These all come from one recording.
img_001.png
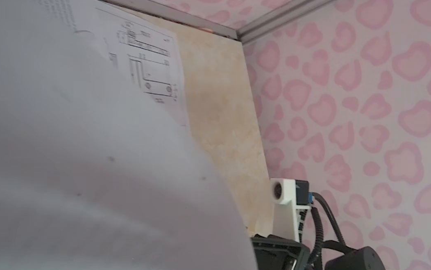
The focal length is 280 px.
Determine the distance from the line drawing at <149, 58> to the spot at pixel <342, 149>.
Approximately 45.3 centimetres.
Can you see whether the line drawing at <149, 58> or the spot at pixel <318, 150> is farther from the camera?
The spot at pixel <318, 150> lies farther out.
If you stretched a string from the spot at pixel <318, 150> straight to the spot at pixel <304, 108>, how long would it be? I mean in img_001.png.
Looks like 10.3 centimetres.
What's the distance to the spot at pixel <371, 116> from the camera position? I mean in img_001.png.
Approximately 57.3 centimetres.
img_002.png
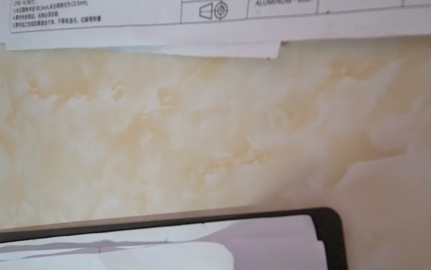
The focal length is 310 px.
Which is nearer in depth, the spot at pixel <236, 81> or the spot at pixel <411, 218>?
The spot at pixel <411, 218>, by the look of it.
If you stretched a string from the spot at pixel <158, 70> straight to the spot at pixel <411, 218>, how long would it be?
Just about 11.6 centimetres.
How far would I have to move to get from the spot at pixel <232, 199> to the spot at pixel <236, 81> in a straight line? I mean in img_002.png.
I'd say 4.5 centimetres.
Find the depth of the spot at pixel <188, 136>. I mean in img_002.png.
Approximately 13.9 centimetres.
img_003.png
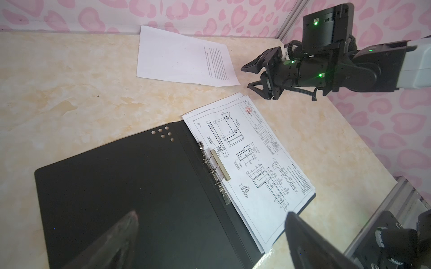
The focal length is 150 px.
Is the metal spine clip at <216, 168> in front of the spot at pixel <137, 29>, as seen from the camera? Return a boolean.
true
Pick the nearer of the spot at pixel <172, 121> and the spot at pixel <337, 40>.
The spot at pixel <337, 40>.
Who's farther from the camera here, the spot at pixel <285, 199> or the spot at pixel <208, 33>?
The spot at pixel <208, 33>, it's more distant.
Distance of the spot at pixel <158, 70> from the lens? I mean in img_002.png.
Roughly 14.7 centimetres.
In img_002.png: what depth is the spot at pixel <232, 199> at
Depth: 12.7 centimetres.
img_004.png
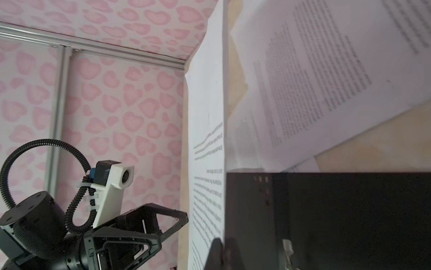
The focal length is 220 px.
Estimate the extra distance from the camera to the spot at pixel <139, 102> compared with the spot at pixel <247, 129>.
44.7 centimetres, approximately.
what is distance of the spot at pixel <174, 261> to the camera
I'd estimate 84.0 centimetres.
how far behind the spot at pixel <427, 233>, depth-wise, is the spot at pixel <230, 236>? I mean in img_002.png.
Approximately 3.2 centimetres.
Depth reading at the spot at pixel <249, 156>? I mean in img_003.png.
About 36.8 centimetres.
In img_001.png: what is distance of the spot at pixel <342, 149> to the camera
Depth: 62.2 centimetres.
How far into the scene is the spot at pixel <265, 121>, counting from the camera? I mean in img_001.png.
It's 74.8 centimetres away.
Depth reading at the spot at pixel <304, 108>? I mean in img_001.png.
Depth: 67.1 centimetres.
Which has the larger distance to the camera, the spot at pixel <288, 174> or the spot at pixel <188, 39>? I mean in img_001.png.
The spot at pixel <288, 174> is the more distant one.
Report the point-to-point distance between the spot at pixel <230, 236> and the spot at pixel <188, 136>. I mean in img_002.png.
Just about 4.5 centimetres.
